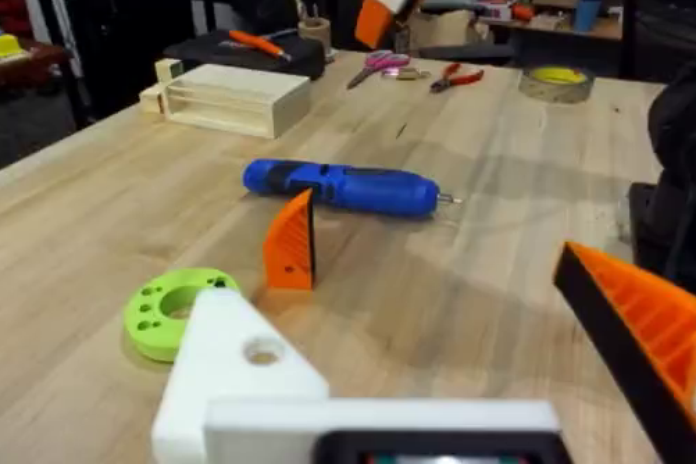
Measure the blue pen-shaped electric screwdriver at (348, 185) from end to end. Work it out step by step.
Actual span ≈ 22.7 cm
Edge pixels: (245, 170), (457, 202)
Apparent span = √((457 − 245)² + (202 − 170)²) = 214 px
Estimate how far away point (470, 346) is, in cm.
37.3
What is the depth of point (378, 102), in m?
0.789
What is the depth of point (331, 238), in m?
0.490
